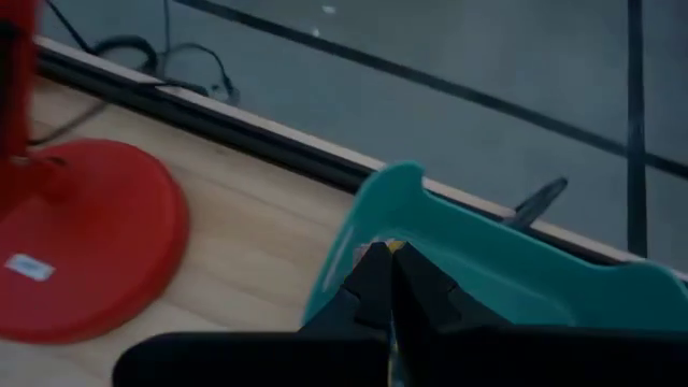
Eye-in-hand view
Question: How far does point (87, 370) lie from the point of view of this shot, in millimeters? Reply in plain English.
Answer: It's about 224 millimeters away.

Question: point (257, 117) further from lens than point (337, 36)
Answer: no

Question: Distance from camera to point (26, 362): does it exceed 530 millimeters?
Answer: no

Question: What distance is point (44, 348) from the camera at, in millimeters? Reply in plain English.
Answer: Somewhere near 227 millimeters.

Question: What depth does the camera see point (479, 87) at, in millimeters? Reply in plain English.
Answer: Around 1481 millimeters.

Question: From the camera, how far is point (476, 163), in millimeters? Reply in plain English.
Answer: That's 1308 millimeters.

